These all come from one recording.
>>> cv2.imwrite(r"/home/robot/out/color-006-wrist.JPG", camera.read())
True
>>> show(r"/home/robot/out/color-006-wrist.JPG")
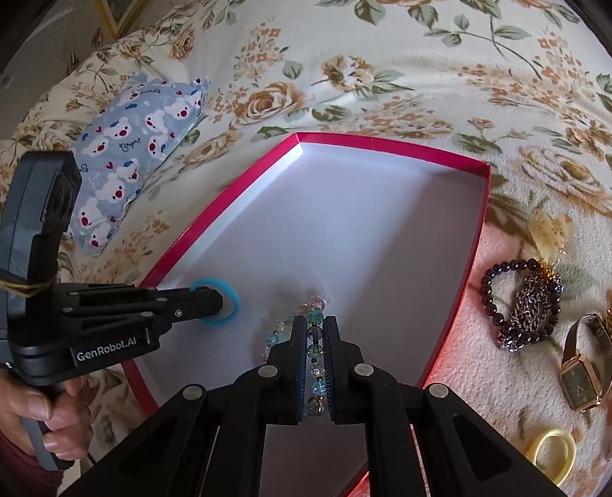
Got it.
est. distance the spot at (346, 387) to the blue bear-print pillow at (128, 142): 0.614 m
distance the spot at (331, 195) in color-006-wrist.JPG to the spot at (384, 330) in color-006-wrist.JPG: 0.124 m
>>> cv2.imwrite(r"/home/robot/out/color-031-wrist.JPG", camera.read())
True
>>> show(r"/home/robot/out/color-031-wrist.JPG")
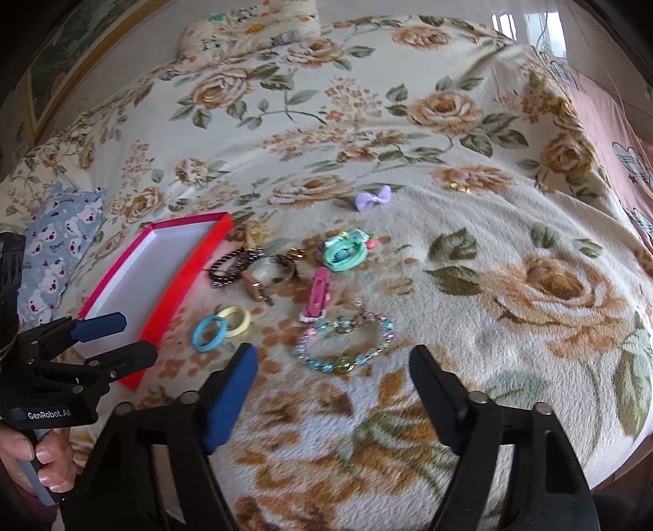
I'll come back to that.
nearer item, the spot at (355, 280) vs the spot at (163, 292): the spot at (355, 280)
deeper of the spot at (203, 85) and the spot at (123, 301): the spot at (203, 85)
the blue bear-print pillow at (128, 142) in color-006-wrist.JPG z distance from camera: 0.412 m
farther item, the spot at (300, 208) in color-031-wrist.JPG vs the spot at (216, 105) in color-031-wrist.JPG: the spot at (216, 105) in color-031-wrist.JPG
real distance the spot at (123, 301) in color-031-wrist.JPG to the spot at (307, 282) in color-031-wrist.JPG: 0.292 m
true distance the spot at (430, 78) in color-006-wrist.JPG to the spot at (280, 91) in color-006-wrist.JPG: 0.284 m
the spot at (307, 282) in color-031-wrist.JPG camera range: 0.238 m
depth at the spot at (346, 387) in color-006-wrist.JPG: 0.069 m
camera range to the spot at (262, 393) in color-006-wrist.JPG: 0.065 m
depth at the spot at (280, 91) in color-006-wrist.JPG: 0.418 m
